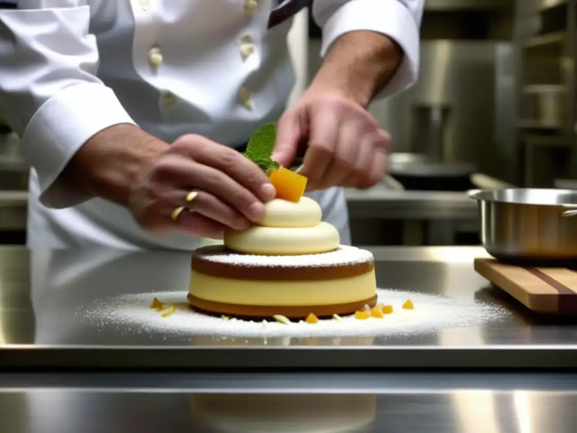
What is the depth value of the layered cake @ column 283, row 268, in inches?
About 45.5 inches from the camera.
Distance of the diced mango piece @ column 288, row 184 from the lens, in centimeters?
Somewhere near 123.6 centimeters.
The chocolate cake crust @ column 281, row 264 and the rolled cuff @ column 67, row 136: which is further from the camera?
Looks like the rolled cuff.
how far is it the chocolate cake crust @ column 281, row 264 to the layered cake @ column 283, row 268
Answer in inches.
About 0.2 inches, straight-line.
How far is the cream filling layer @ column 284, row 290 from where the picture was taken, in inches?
It's about 45.4 inches away.
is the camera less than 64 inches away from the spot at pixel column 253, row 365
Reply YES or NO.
YES
